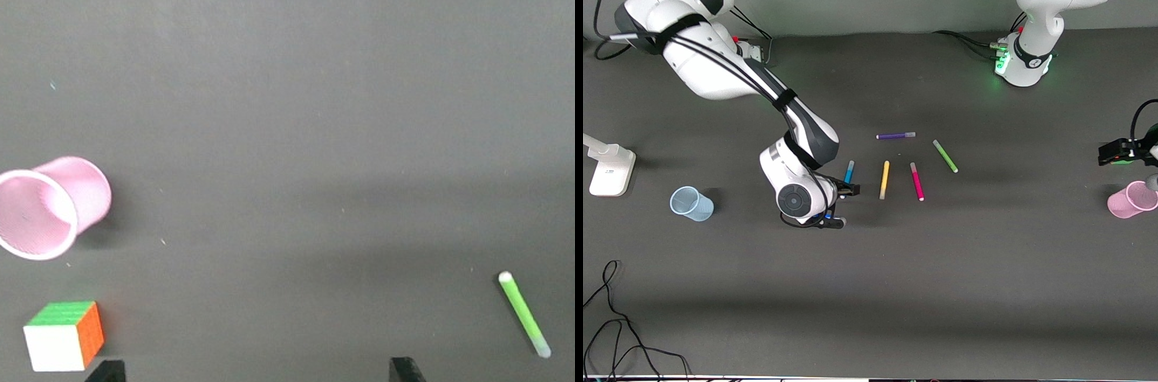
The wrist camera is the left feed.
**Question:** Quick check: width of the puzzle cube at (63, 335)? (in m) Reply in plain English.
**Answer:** roughly 0.089 meters

